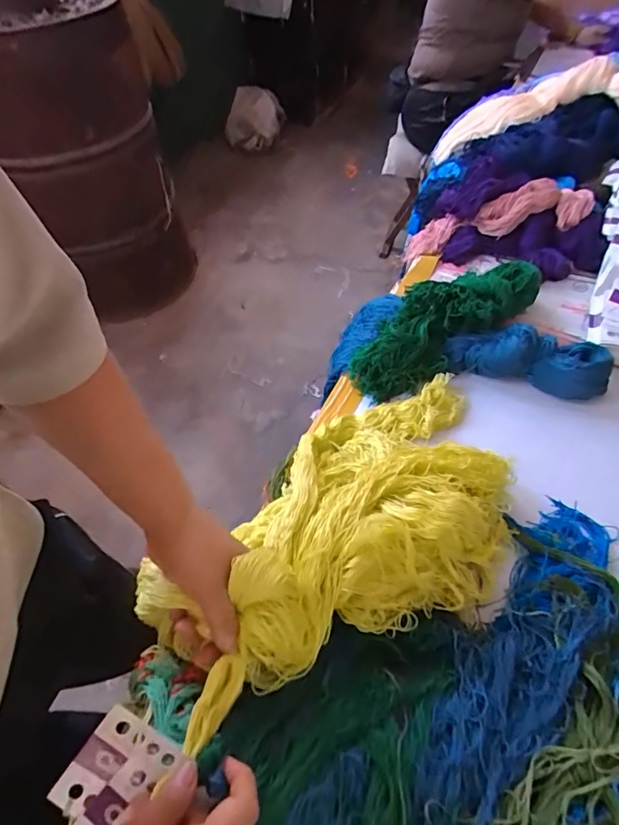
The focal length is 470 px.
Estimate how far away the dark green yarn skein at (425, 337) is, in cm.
71.3
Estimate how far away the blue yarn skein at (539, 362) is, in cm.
66.4
